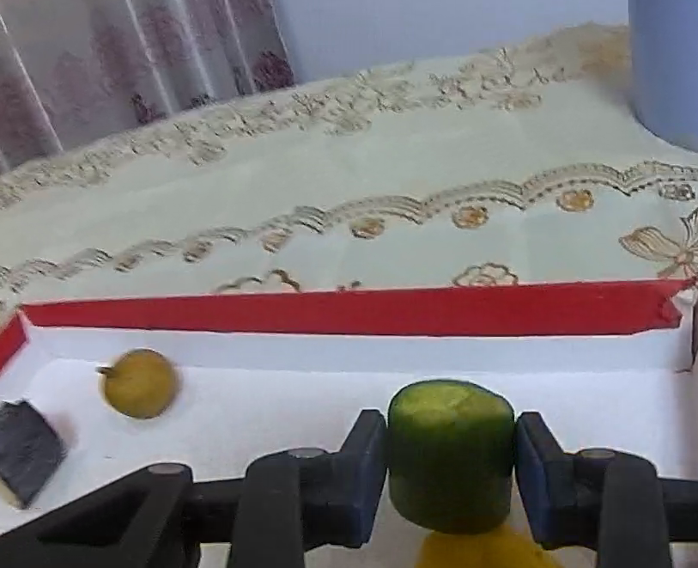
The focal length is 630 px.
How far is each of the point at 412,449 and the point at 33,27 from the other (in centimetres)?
103.7

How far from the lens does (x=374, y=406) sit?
0.225 metres

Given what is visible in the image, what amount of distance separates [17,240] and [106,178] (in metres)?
0.094

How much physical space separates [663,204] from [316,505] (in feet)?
0.811

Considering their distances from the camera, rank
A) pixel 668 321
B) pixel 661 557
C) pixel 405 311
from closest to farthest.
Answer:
pixel 661 557, pixel 668 321, pixel 405 311

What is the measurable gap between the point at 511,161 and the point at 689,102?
10.5cm

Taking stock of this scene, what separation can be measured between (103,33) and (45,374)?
0.910m

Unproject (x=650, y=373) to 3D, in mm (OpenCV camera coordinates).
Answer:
(98, 30, 193)

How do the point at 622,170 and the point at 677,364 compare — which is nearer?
the point at 677,364

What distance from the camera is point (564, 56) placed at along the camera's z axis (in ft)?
1.480

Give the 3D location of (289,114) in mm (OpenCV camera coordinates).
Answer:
(-50, -135, 503)

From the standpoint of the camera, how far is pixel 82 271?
390 millimetres

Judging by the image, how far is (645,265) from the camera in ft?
0.805

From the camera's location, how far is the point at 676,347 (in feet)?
0.614

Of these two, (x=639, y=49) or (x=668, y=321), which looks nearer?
(x=668, y=321)

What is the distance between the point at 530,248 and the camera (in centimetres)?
27.7

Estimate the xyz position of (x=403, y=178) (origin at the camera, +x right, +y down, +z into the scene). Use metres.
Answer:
(0.030, -0.060, 0.362)

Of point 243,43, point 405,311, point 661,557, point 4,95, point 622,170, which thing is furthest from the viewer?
point 243,43

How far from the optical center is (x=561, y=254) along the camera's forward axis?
0.268m

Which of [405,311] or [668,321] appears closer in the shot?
[668,321]

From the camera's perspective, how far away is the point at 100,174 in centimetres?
52.6

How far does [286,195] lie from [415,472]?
0.278 metres

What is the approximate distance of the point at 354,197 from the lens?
14.14 inches
